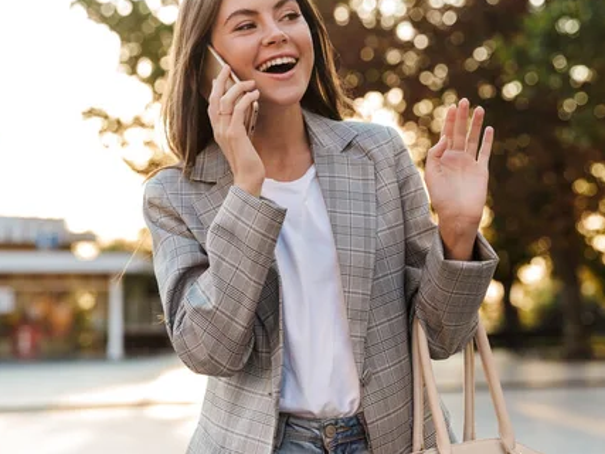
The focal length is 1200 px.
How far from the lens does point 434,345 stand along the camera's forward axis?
2.37 m

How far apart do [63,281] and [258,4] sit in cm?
3746

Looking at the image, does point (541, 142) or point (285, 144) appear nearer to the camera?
point (285, 144)

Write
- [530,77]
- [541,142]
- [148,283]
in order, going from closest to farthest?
[530,77], [541,142], [148,283]

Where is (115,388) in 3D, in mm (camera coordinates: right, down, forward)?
(-3813, 3278, 24622)

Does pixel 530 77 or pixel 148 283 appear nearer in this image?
pixel 530 77

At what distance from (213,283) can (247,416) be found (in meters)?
0.26

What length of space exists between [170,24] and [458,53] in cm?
734

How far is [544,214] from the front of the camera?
30.1m

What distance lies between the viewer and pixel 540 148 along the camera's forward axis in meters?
27.9

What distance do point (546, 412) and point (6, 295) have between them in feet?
78.7

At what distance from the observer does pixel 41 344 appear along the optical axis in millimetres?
38097

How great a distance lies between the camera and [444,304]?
2267 millimetres

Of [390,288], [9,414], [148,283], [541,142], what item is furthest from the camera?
[148,283]

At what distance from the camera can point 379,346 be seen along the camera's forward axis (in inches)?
90.9

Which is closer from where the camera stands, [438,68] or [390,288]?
[390,288]

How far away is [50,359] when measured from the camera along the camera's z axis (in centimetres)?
3817

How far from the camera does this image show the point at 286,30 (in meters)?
2.42

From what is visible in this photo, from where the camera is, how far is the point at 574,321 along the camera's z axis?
32.7 m

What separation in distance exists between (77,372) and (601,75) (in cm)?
1622

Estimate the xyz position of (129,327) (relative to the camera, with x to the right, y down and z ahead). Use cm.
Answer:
(-584, 337, 4075)

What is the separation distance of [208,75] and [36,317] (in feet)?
121

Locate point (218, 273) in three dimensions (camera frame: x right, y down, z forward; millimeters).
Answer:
(-154, 85, 2224)
